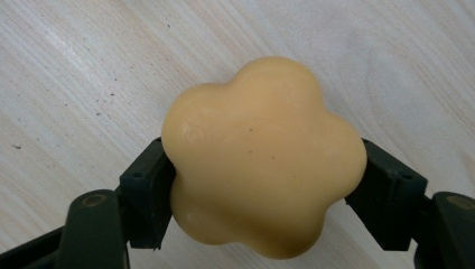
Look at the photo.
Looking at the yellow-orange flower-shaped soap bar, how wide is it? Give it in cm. 6.2 centimeters.
